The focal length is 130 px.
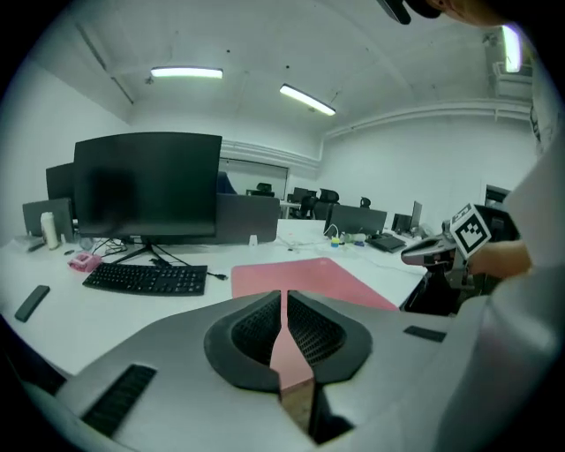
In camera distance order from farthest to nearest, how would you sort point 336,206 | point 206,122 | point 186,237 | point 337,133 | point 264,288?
point 337,133 > point 206,122 > point 336,206 > point 186,237 > point 264,288

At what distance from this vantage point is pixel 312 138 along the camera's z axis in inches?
135.73

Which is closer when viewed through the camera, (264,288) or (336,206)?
(264,288)

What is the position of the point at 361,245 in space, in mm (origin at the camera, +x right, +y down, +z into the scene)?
(537, 145, 838)

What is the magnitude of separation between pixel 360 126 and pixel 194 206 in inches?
141.80

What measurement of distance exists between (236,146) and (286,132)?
1.38 meters

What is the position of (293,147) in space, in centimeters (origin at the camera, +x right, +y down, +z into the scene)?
(26.9, -210.7, 333.5)

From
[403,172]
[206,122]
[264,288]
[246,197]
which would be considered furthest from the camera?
[206,122]

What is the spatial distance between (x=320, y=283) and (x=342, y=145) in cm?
380.6

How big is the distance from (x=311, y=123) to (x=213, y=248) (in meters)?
4.25

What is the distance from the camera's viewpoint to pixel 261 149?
9.927 feet

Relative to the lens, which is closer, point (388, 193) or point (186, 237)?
point (186, 237)

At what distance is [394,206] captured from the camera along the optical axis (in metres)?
2.10

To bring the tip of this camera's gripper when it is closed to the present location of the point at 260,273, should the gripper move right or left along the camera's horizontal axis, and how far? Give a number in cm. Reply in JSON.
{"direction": "left", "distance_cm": 8.8}

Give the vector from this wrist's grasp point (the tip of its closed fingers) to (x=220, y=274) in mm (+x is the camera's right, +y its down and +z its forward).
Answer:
(-223, 114, 303)

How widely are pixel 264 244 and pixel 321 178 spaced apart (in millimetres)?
3735

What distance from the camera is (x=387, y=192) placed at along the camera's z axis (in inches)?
86.87

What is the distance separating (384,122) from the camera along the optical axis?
1.88 meters

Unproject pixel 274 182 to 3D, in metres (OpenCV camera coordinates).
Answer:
(-0.267, -1.316, 3.989)

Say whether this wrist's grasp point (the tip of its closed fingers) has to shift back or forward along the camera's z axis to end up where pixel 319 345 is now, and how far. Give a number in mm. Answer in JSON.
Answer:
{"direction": "back", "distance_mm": 43}

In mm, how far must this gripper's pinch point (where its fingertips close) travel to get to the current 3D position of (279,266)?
416

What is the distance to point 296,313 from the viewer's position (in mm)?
92

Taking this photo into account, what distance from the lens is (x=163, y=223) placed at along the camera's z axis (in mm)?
372

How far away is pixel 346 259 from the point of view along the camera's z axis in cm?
61.6

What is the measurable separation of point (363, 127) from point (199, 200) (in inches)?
141.84

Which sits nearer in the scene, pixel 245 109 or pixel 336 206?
pixel 336 206

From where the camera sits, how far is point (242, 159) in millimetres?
3369
